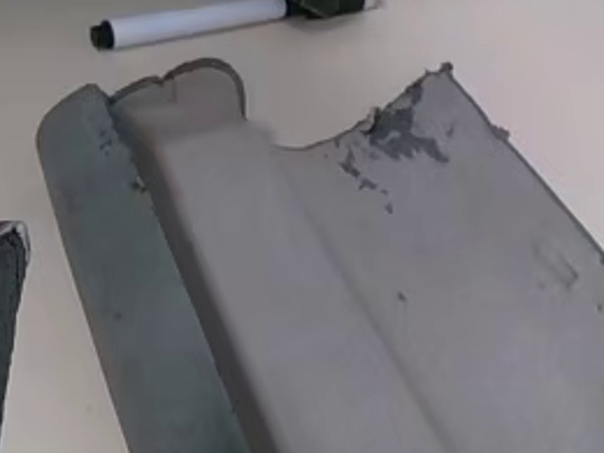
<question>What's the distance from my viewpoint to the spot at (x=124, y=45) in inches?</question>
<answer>11.8</answer>
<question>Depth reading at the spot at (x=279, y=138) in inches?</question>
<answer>11.1</answer>
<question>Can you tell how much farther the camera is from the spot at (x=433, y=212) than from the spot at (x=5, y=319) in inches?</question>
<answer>6.6</answer>
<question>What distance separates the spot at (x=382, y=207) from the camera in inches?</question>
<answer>10.2</answer>
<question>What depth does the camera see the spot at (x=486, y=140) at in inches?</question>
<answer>10.9</answer>
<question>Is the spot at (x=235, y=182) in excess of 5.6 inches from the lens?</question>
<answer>Yes</answer>
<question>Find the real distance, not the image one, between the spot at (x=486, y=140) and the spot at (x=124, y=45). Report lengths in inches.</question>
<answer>4.8</answer>
